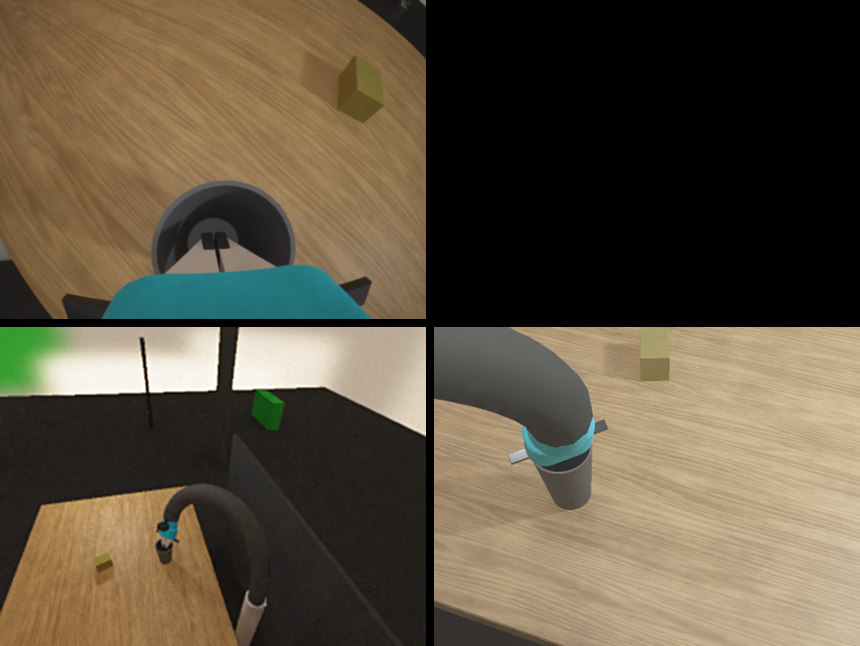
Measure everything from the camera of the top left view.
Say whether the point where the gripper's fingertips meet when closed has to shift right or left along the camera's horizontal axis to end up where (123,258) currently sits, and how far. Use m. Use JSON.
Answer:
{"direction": "left", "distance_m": 0.093}

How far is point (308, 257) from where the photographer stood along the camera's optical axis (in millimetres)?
221

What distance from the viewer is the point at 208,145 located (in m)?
0.254

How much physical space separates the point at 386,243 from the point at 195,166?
0.272m

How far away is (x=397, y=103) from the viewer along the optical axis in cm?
30.1

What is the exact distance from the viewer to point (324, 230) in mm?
231

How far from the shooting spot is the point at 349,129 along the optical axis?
0.274m

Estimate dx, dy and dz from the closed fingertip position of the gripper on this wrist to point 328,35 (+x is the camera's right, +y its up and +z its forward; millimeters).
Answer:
(216, 276, 198)

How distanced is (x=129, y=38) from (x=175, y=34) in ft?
0.239

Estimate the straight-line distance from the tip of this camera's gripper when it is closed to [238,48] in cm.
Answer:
27.6

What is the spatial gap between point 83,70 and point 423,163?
565 millimetres

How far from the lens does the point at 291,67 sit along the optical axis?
0.300 metres

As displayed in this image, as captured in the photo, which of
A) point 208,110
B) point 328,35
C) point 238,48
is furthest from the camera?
point 328,35

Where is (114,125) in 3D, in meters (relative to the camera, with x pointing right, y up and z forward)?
(-0.119, 0.042, 0.255)

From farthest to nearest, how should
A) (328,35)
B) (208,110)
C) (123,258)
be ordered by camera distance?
(328,35) > (208,110) > (123,258)

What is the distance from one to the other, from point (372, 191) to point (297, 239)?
0.427 feet

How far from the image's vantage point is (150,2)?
1.103 feet

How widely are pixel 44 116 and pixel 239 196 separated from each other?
0.290m

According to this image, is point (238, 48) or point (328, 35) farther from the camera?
point (328, 35)

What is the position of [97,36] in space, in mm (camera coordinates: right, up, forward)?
(-188, 207, 304)

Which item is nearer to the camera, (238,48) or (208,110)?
(208,110)

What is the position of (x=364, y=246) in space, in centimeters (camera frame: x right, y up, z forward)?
(19.3, -10.6, 22.7)

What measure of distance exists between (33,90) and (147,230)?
0.290m

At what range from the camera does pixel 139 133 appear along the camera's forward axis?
0.254 metres

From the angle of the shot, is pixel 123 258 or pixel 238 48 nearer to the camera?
pixel 123 258

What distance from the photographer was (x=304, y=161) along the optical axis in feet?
0.837

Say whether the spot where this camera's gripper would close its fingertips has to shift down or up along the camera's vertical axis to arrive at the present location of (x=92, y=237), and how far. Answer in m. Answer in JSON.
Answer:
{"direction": "down", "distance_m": 0.032}
